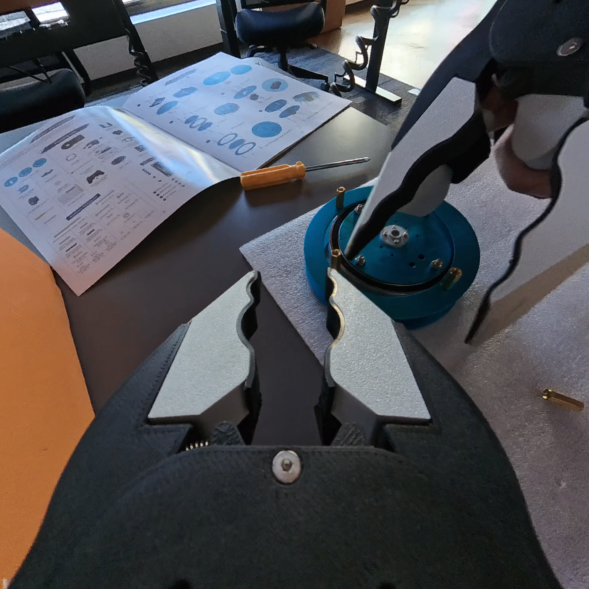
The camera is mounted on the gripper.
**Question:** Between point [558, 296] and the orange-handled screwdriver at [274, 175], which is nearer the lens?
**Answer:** point [558, 296]

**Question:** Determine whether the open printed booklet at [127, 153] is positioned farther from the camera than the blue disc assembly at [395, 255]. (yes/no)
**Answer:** Yes

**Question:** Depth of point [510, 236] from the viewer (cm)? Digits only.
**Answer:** 20.5

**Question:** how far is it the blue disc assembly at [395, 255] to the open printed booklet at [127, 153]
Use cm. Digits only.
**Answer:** 31.9

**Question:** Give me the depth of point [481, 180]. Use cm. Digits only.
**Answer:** 24.3

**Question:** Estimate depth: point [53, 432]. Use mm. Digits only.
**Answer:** 123

